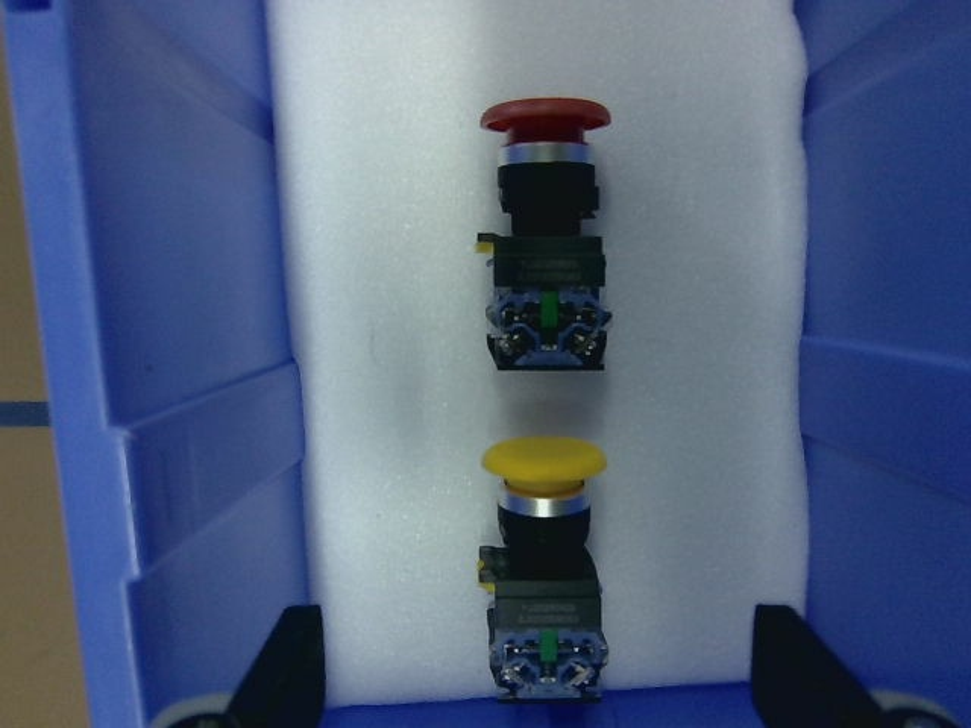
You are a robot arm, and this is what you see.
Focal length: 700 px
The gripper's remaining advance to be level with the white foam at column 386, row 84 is 8.4 centimeters.
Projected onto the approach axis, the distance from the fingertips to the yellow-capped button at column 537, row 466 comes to 5.1 centimeters.
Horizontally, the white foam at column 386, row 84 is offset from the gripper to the left.
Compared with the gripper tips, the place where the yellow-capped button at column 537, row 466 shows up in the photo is higher.
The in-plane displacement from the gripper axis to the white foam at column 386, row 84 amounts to 4.7 centimeters to the left and 14.1 centimeters up.
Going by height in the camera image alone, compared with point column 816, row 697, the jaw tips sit higher.
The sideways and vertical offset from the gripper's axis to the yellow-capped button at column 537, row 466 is 0.1 centimeters to the right and 2.2 centimeters up.
